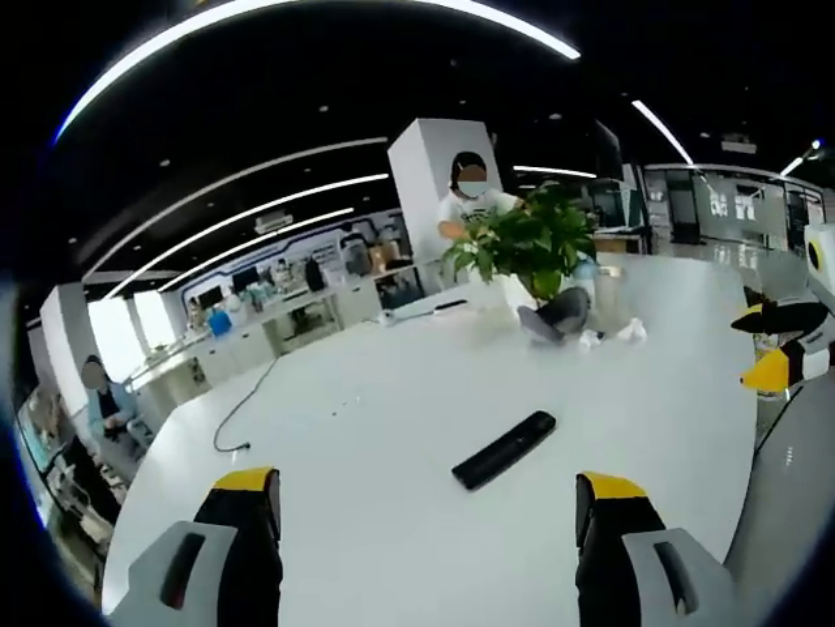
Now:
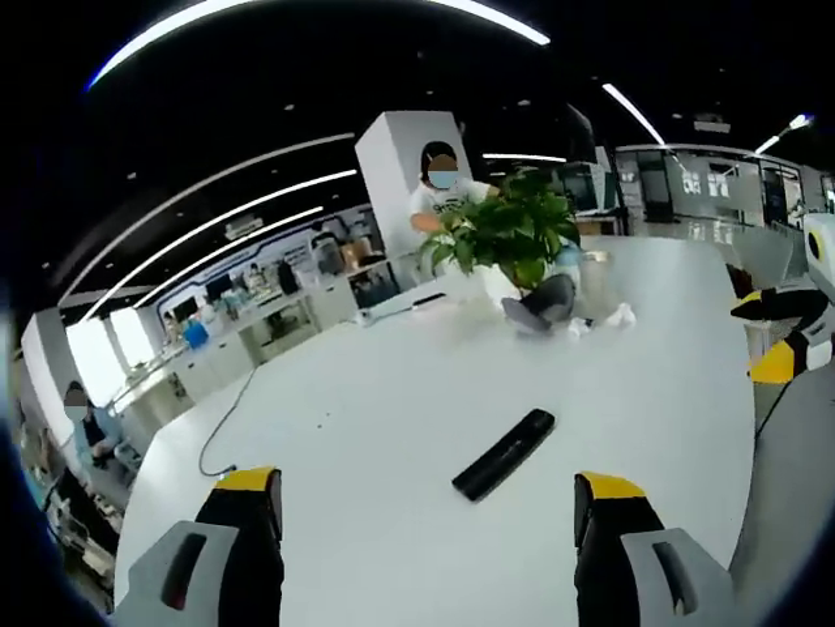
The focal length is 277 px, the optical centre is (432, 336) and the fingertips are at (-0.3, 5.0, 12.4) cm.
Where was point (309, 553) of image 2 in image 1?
[311, 541]
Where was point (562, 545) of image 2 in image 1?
[564, 544]
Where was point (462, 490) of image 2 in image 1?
[461, 479]
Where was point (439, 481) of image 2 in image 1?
[440, 472]
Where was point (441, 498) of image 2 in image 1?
[442, 489]
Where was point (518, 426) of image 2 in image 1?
[520, 425]
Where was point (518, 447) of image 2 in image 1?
[519, 444]
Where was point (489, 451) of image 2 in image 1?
[491, 445]
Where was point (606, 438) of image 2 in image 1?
[608, 441]
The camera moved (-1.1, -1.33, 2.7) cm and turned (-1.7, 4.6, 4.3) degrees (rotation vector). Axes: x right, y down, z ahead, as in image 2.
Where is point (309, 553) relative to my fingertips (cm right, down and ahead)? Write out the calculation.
In image 1: (311, 541)
Lens distortion: too large to triangulate
Estimated depth ≈ 22.6 cm
Right of the camera ≈ -14.4 cm
Down from the camera ≈ 25.4 cm
Offset = (right, down, depth) - fingertips = (-14.4, 25.4, 22.6) - (-0.3, 5.0, 12.4) = (-14.1, 20.4, 10.2) cm
Between the fingers? no
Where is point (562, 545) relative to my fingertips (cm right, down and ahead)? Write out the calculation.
In image 1: (564, 544)
Lens distortion: too large to triangulate
Estimated depth ≈ 17.8 cm
Right of the camera ≈ 12.0 cm
Down from the camera ≈ 19.1 cm
Offset = (right, down, depth) - fingertips = (12.0, 19.1, 17.8) - (-0.3, 5.0, 12.4) = (12.3, 14.1, 5.4) cm
Between the fingers? no
